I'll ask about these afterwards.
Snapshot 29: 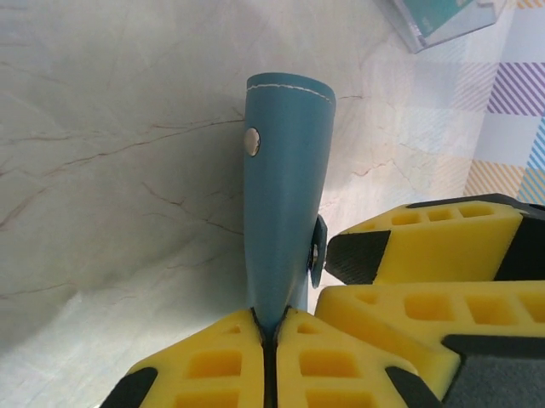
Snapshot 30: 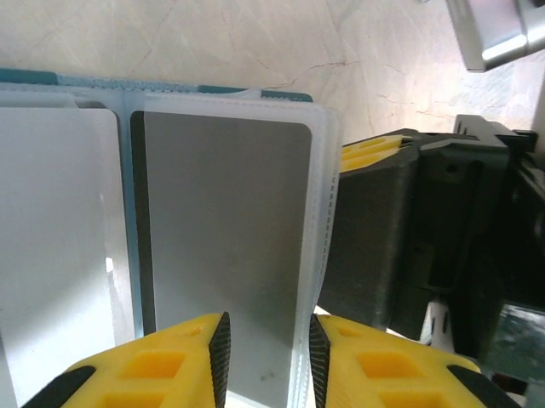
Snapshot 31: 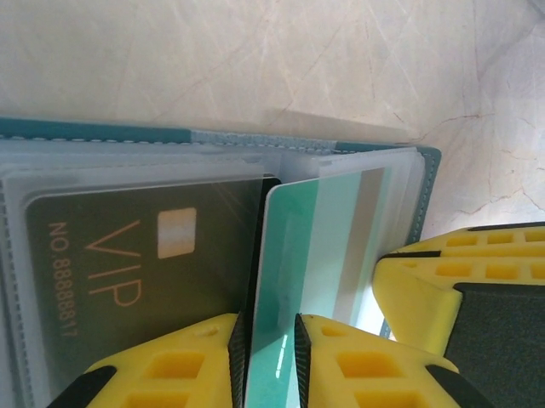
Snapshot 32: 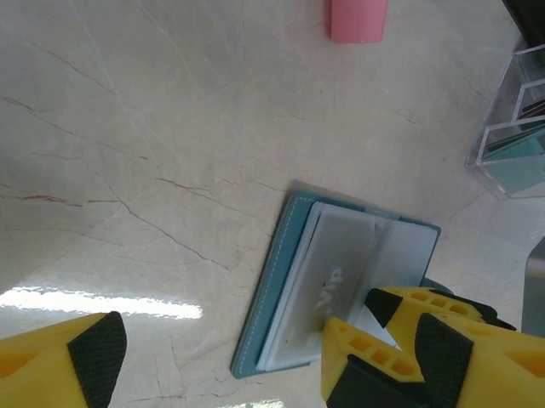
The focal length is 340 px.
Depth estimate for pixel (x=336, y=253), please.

About 19 centimeters.

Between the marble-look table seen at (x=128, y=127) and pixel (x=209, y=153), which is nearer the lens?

The marble-look table seen at (x=128, y=127).

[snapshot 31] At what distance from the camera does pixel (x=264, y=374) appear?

About 10 centimeters.

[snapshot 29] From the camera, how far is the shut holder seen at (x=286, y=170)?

About 8 centimeters.

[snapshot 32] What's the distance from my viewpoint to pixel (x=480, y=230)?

About 32 centimeters.

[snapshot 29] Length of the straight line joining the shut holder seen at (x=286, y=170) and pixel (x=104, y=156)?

About 5 centimeters.

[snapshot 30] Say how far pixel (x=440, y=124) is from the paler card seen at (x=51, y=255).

About 27 centimeters.

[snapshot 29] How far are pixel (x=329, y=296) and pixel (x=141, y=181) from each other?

About 6 centimeters.

